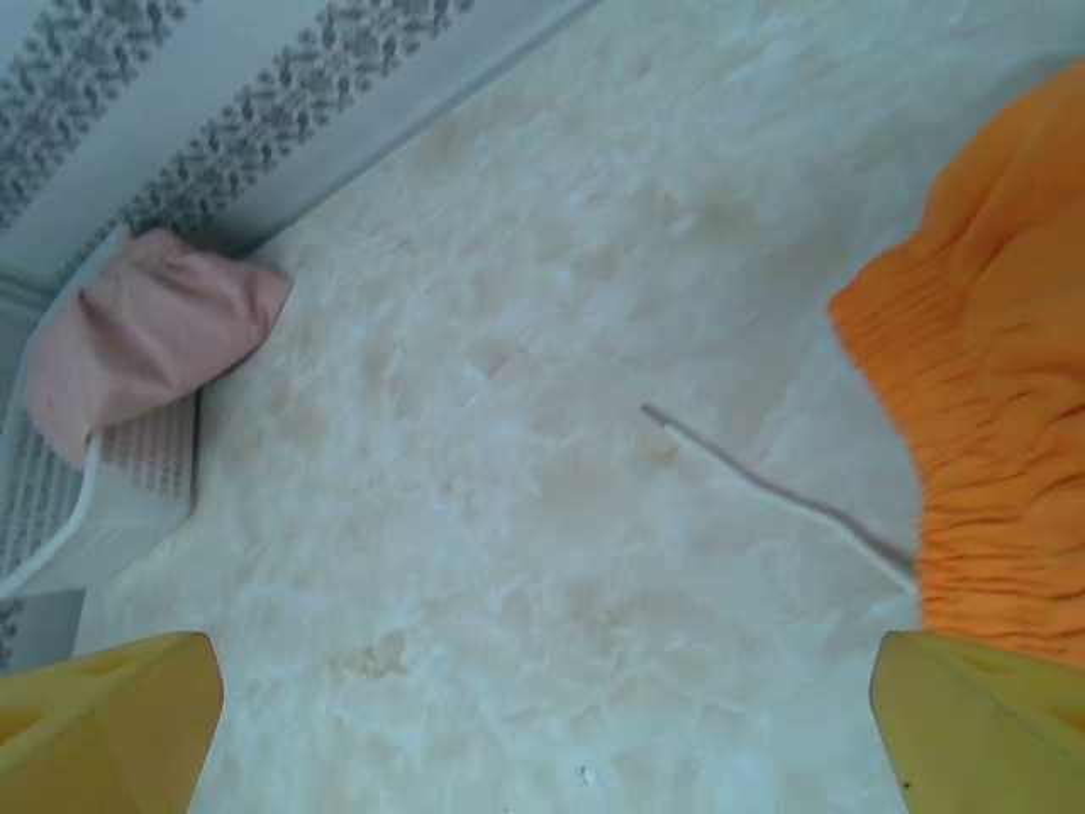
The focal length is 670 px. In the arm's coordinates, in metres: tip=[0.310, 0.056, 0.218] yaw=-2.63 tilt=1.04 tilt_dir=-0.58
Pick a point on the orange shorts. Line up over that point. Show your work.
Orange shorts: pixel (1018, 424)
Going straight down, the gripper lands at: (895, 690)
Error right in the image ≈ 0.061 m
Error up in the image ≈ 0.063 m
Image right, in the arm's axes = (cos(yaw), sin(yaw)) = (cos(-2.63), sin(-2.63)) = (-0.872, -0.490)
Image up, in the arm's axes = (-sin(yaw), cos(yaw)) = (0.490, -0.872)
Move = error right × image right + error up × image up = 0.061 × (-0.872, -0.490) + 0.063 × (0.490, -0.872) = (-0.022, -0.085) m
New position = tip + move = (0.310, 0.056) + (-0.022, -0.085) = (0.288, -0.029) m
Distance to move = √((-0.022)² + (-0.085)²) = 0.088 m
Already lined up (within 0.02 m)? 0.088 ≥ 0.02, so no
